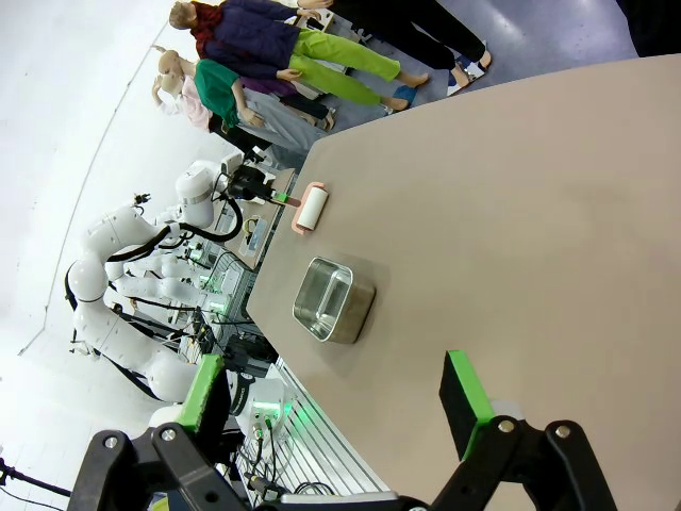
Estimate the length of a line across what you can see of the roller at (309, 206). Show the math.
Physical size ~ 13.5 cm
Endpoints: (299, 233), (320, 183)
Apparent size = sqrt((320 - 299)**2 + (233 - 183)**2) = 54 px
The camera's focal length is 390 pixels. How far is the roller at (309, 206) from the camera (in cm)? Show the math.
Depth = focal length * physical size / apparent size = 390 * 13.5 / 54 = 97.5 cm
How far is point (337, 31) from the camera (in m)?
3.92
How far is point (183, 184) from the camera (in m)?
0.97
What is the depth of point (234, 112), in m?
2.29
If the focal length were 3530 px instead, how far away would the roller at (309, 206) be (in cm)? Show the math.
Depth = focal length * physical size / apparent size = 3530 * 13.5 / 54 = 882.5 cm
